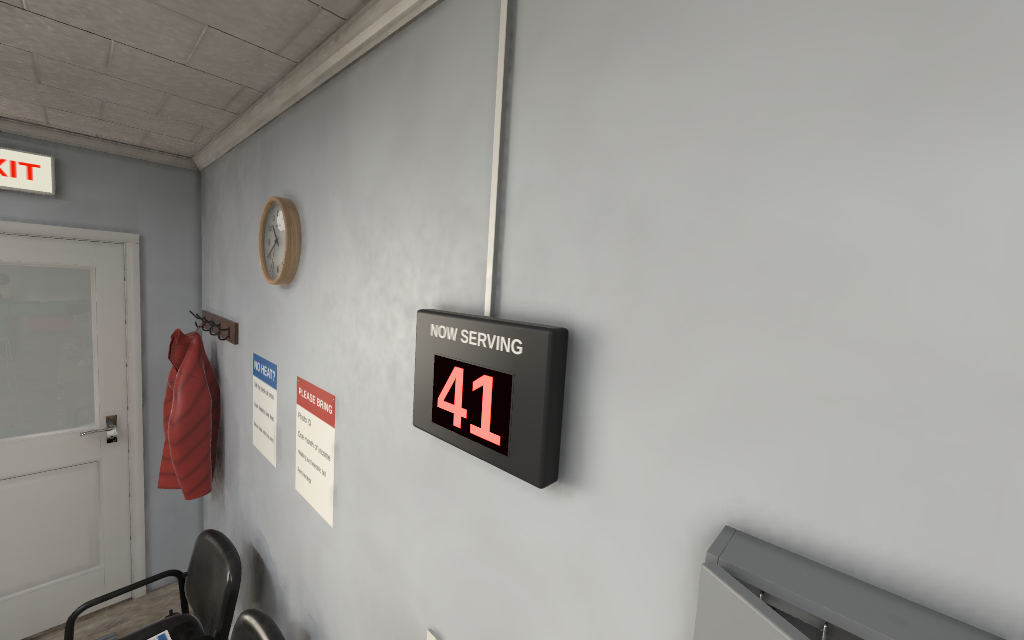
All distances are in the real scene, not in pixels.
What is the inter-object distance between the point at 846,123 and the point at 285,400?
1.622 m

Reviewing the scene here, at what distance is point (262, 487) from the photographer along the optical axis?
165.0 centimetres

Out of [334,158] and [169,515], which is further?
[169,515]

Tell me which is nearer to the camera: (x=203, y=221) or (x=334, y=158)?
(x=334, y=158)

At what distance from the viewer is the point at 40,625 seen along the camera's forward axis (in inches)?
79.80

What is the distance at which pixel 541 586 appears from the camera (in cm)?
64.7

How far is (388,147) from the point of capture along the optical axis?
931 millimetres

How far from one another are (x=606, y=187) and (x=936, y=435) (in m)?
0.421

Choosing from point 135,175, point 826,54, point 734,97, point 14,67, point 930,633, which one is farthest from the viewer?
point 135,175

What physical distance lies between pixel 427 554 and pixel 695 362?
28.22 inches

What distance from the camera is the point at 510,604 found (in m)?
0.696

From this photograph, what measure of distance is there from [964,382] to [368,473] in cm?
107.8

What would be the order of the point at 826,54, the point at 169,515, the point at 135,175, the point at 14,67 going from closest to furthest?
the point at 826,54
the point at 14,67
the point at 135,175
the point at 169,515

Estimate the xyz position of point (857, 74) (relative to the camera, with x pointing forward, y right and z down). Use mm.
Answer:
(373, 322, -229)

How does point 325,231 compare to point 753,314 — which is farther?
point 325,231

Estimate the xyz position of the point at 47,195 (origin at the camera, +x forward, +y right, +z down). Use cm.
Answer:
(190.3, -220.5, -59.1)

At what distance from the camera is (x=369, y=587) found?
104.3 cm

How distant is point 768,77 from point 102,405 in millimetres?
3037

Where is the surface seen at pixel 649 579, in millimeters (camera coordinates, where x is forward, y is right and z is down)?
(522, 179, 338)

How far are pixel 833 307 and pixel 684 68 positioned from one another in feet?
1.049

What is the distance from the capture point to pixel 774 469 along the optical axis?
0.425 metres

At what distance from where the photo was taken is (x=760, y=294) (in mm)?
430

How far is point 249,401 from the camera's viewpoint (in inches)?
68.91
